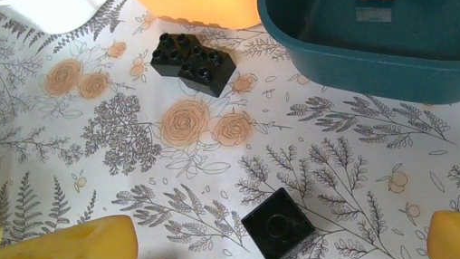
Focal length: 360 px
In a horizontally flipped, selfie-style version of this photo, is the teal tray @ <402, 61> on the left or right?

Left.

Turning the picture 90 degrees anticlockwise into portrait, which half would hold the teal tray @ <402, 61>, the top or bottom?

Top.

